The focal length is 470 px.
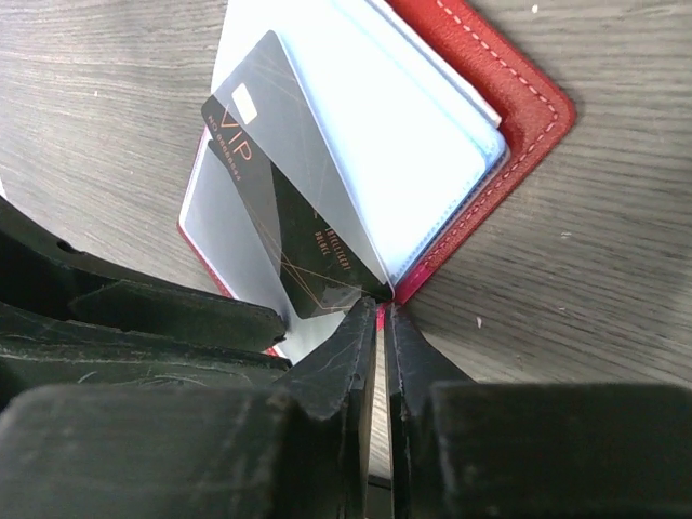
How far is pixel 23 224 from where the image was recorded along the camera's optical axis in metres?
0.169

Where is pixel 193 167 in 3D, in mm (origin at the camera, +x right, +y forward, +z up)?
(-67, 214, 41)

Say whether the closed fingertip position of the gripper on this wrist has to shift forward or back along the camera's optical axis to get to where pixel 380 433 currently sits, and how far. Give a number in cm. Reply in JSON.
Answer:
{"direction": "forward", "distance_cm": 3.0}

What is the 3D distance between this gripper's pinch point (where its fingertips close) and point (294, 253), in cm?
4.0

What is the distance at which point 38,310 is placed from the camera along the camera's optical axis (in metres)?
0.167

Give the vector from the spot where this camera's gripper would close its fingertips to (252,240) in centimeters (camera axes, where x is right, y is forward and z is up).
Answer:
(-4.7, 3.7, 2.5)

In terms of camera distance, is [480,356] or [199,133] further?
[199,133]

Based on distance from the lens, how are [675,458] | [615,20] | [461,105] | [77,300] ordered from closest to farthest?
[675,458] → [615,20] → [461,105] → [77,300]

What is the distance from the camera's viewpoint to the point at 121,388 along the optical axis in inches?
1.43

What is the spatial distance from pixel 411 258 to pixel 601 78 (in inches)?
2.58

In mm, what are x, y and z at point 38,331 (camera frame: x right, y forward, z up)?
(-79, 128, -19)

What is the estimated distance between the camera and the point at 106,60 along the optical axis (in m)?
0.239

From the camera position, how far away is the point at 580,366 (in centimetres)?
11.2

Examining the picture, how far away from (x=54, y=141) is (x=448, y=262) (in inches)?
12.19

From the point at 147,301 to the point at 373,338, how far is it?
0.093 m

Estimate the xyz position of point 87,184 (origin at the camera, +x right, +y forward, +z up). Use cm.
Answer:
(-16.5, 31.4, 4.8)

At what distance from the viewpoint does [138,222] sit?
0.905 feet

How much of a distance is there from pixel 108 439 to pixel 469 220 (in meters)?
0.101

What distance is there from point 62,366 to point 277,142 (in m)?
0.091

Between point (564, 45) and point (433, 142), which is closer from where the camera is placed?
point (564, 45)

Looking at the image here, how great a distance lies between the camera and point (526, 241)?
112 millimetres

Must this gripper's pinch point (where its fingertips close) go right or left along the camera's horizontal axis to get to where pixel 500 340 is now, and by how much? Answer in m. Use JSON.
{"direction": "right", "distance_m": 0.032}

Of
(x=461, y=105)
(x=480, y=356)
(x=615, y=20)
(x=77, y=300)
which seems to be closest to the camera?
(x=615, y=20)

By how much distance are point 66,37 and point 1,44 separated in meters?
0.118

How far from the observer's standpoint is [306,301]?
174 millimetres

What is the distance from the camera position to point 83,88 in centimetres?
26.8

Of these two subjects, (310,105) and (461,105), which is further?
(310,105)
